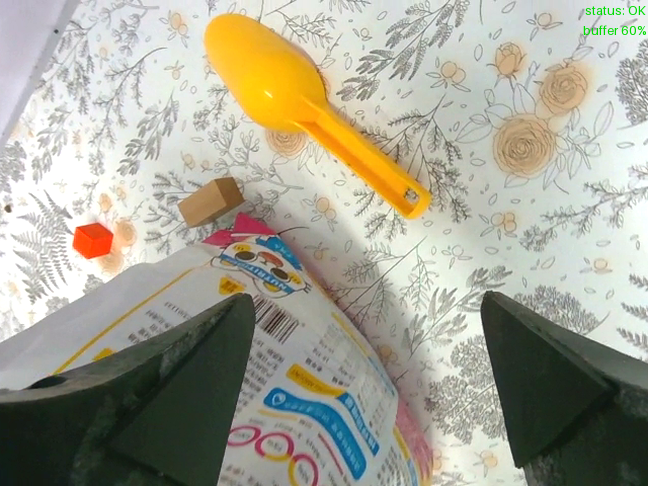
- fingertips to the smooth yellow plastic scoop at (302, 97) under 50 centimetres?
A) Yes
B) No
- A) Yes
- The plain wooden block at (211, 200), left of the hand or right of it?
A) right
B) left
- B) left
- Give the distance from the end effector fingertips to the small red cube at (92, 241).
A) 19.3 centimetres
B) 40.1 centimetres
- B) 40.1 centimetres
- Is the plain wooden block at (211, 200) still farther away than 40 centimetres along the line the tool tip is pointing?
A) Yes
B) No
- B) No
